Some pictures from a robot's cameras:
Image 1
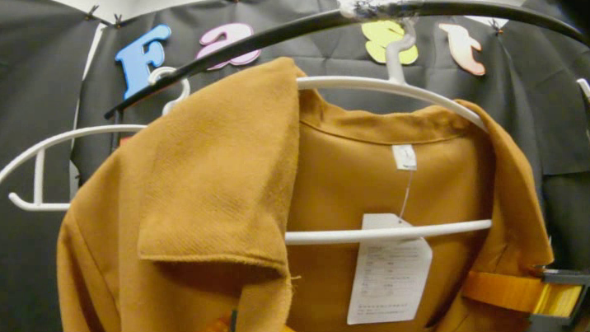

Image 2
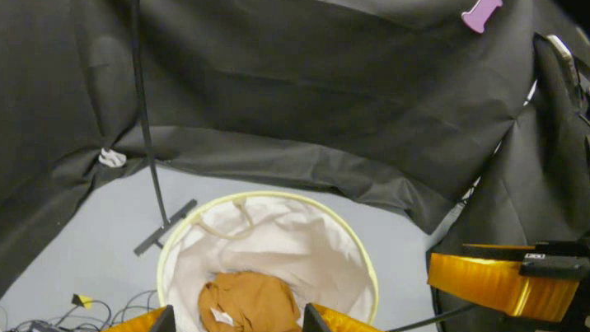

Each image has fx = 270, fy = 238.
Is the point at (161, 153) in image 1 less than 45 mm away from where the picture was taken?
No.
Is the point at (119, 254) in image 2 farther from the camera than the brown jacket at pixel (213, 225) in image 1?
Yes.
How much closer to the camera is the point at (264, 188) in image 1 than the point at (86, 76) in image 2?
585 mm.
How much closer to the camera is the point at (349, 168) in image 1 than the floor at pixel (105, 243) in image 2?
648 mm.
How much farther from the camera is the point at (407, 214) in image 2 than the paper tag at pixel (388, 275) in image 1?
985 mm.
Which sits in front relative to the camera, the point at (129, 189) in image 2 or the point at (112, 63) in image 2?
The point at (112, 63) in image 2.
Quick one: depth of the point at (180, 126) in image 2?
About 1004 mm.
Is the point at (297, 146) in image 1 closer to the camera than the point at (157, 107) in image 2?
Yes.
